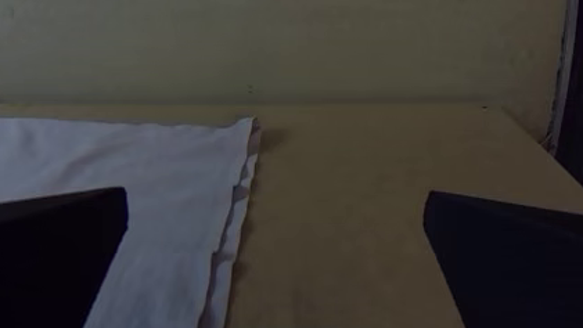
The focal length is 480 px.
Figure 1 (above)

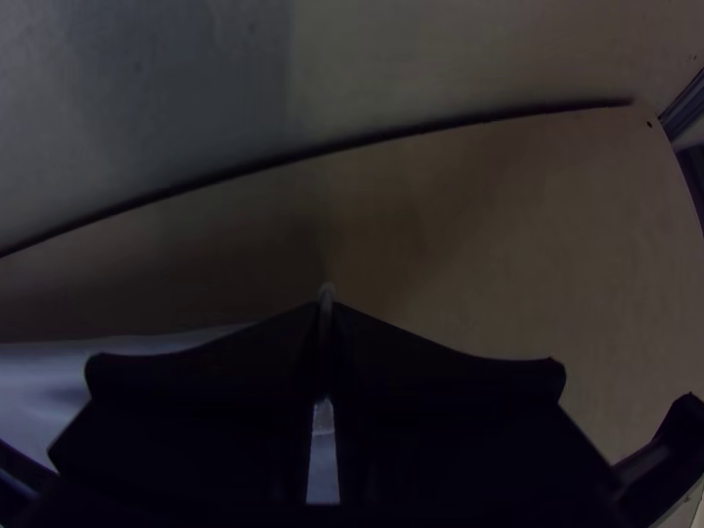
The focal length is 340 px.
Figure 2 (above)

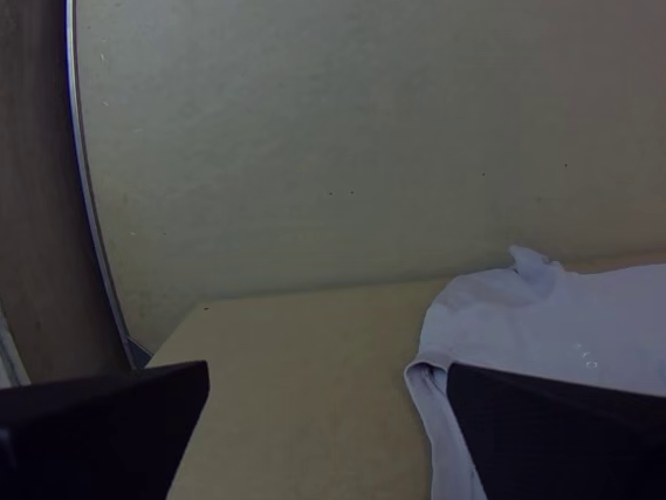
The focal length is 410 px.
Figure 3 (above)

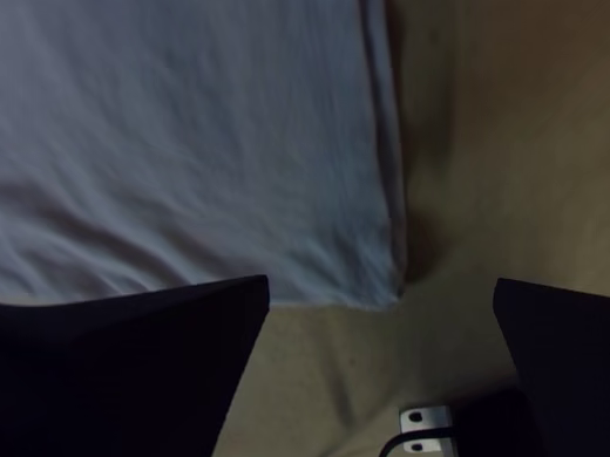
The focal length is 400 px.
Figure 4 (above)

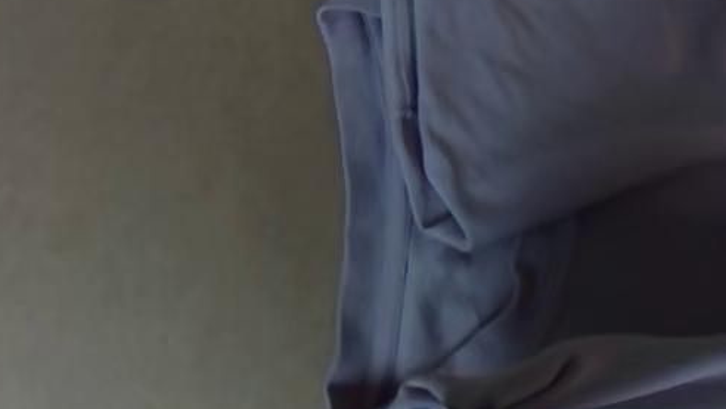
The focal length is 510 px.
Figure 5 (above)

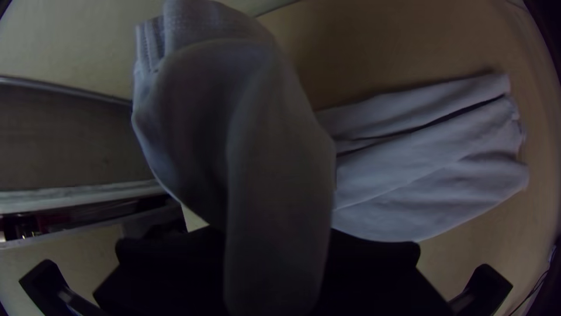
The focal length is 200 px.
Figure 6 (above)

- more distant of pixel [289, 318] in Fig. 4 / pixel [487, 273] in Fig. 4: Pixel [289, 318] in Fig. 4
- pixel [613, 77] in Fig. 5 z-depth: 20.3cm
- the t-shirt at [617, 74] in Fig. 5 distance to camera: 20.3cm
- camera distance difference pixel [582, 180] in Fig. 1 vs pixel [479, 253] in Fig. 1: 53.9cm
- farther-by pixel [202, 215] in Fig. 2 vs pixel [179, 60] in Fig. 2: 7.2cm
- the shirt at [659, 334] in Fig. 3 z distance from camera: 30.8cm
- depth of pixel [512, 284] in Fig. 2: 16.7cm
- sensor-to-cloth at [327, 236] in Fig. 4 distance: 14.7cm
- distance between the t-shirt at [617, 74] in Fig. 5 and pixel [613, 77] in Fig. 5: 0.3cm
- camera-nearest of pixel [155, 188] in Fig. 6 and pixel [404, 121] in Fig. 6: Pixel [404, 121] in Fig. 6
